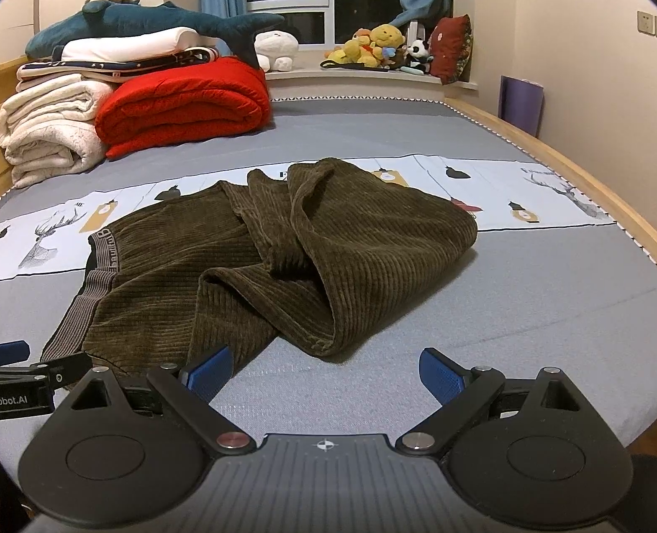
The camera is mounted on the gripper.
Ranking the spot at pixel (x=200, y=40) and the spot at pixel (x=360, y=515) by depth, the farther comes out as the spot at pixel (x=200, y=40).
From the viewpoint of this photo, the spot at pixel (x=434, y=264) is 33 cm away.
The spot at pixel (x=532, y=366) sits 26 cm from the camera.
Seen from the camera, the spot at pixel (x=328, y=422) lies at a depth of 23 cm.
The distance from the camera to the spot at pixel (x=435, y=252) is 33 cm.
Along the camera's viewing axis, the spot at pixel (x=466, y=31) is 105 cm out.
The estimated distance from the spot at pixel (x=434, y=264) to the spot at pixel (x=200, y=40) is 110 cm.
